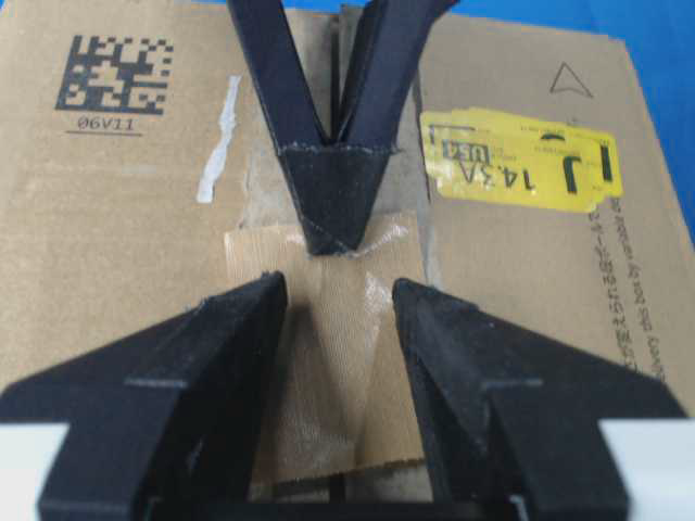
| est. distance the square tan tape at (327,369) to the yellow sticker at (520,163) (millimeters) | 89 |
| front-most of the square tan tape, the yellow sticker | square tan tape |
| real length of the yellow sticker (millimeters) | 60 |
